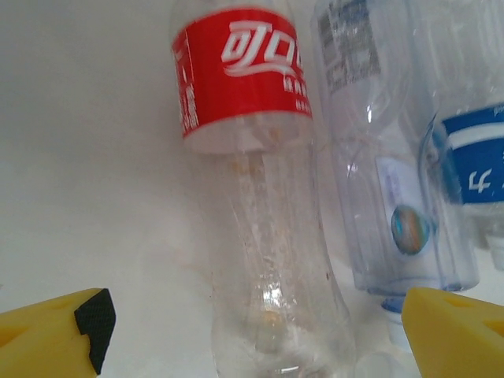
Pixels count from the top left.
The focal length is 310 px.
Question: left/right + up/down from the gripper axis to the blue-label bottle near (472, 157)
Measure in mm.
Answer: It's 106 mm to the right and 20 mm up in the gripper's frame.

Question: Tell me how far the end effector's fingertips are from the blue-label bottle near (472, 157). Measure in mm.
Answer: It measures 131 mm.

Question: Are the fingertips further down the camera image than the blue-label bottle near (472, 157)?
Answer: Yes.

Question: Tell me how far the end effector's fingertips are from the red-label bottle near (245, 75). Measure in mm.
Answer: It measures 84 mm.

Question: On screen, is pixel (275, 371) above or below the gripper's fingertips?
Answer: In the frame, pixel (275, 371) is below the gripper's fingertips.

